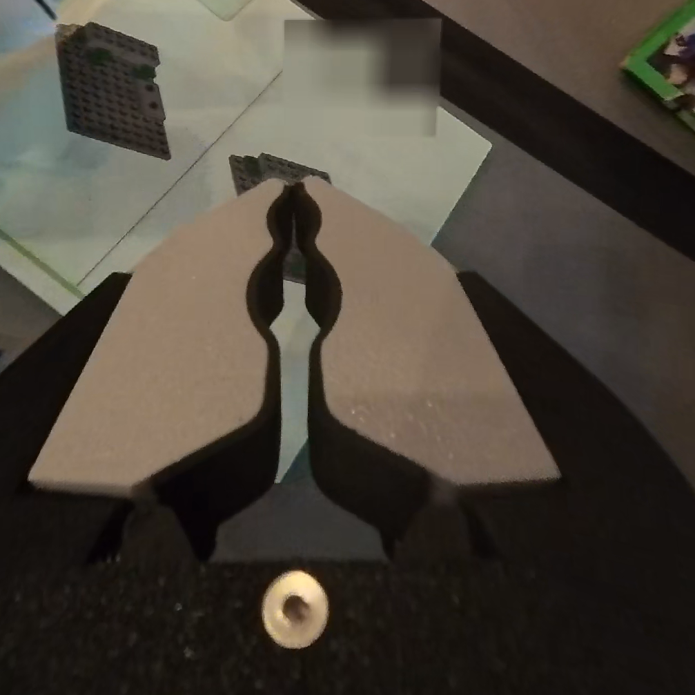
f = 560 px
larger camera distance pixel (x=534, y=82) or pixel (x=84, y=190) - pixel (x=534, y=82)
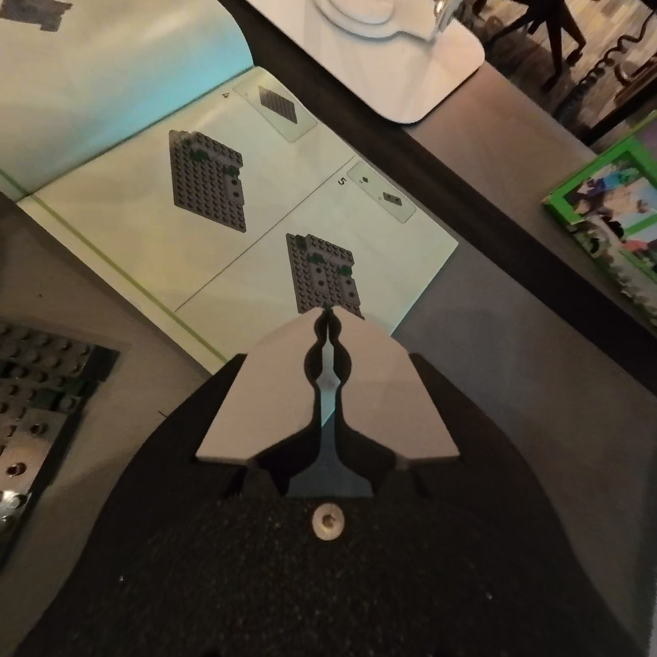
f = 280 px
larger camera distance pixel (x=580, y=162) or pixel (x=551, y=379) - pixel (x=580, y=162)
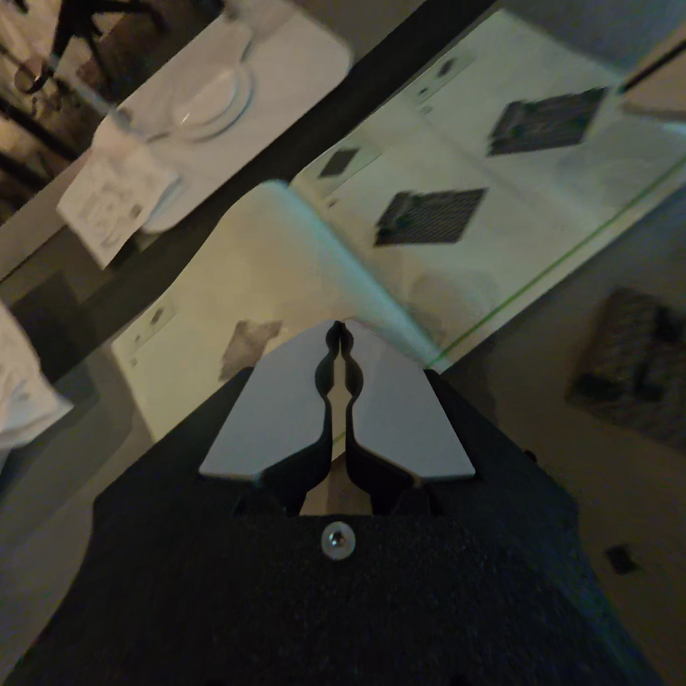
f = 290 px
larger camera distance pixel (x=398, y=147) or pixel (x=307, y=317) - pixel (x=398, y=147)
